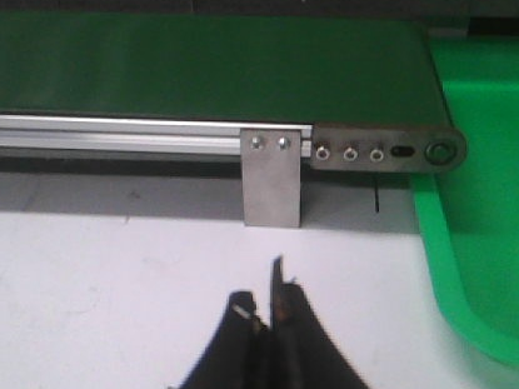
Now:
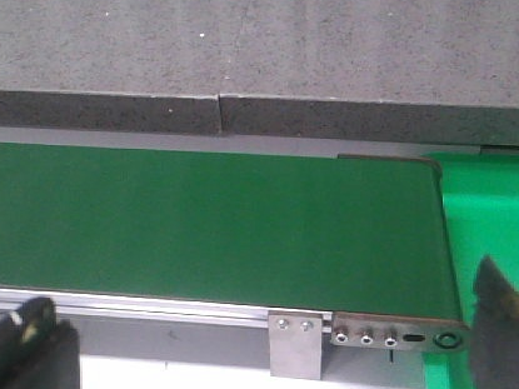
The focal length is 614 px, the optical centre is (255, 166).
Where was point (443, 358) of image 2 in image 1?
[435, 184]
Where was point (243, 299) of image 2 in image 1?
[212, 118]
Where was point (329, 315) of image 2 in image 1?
[308, 131]
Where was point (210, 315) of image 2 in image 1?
[175, 137]
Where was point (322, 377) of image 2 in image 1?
[301, 224]
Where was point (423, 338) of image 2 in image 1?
[413, 151]
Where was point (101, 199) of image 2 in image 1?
[58, 47]
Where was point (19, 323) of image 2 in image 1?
on the gripper
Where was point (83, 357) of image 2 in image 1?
[34, 212]
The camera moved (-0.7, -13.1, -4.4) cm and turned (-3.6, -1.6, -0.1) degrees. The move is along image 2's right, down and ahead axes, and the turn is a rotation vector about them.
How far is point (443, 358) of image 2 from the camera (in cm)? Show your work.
Same point in image 1: (435, 184)
Lens distortion: small
With the camera's turn undone = (435, 184) rotated by (3.6, 1.6, 0.1) degrees = (454, 146)
Parallax in y = 146 - 358 = -212 px
Pixels from centre = 146 - 166 = -20 px
Depth = (focal length * move down - pixels from centre * move ahead) / parallax = (614 * (-13.1) - (-20) * (-4.4)) / (-212) = (-8043.4 - 88) / (-212) = -8131.4 / (-212) = 38.4 cm
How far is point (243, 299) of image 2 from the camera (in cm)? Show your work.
Same point in image 1: (212, 118)
Lens distortion: small
With the camera's turn undone = (212, 118) rotated by (3.6, 1.6, 0.1) degrees = (229, 79)
Parallax in y = 79 - 299 = -220 px
Pixels from centre = 79 - 166 = -87 px
Depth = (focal length * move down - pixels from centre * move ahead) / parallax = (614 * (-13.1) - (-87) * (-4.4)) / (-220) = (-8043.4 - 382.8) / (-220) = -8426.2 / (-220) = 38.3 cm
